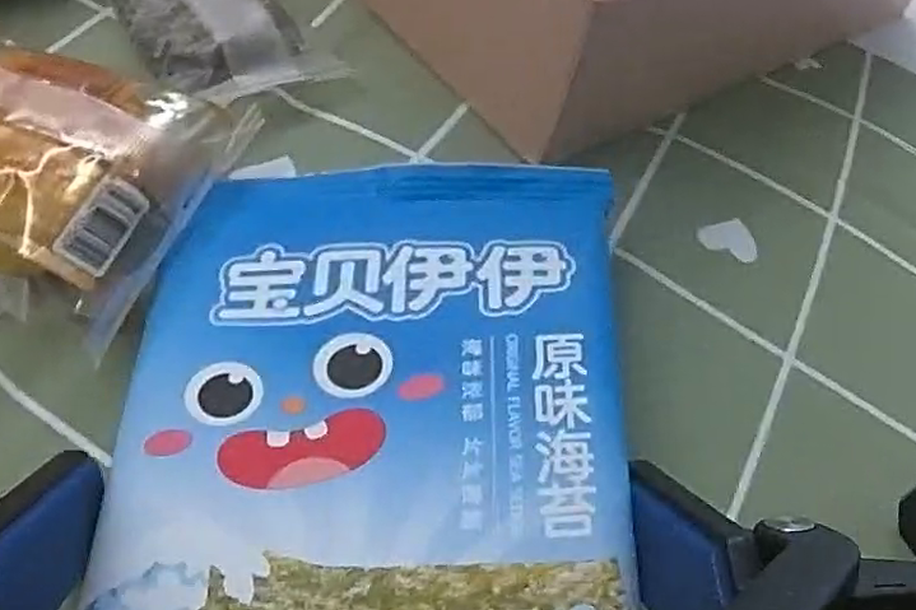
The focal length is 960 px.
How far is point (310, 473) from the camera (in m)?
0.137
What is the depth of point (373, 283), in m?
0.163
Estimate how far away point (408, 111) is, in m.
0.232
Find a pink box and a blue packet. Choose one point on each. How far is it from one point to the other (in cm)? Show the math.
Pink box: pixel (579, 21), depth: about 19.1 cm
Blue packet: pixel (366, 515), depth: about 13.1 cm
Offset across the image: about 9.6 cm
Depth offset = 19.1 - 13.1 = 6.0 cm
Straight-line distance = sqrt(offset across the image^2 + depth offset^2) = sqrt(9.6^2 + 6.0^2) = 11.3 cm
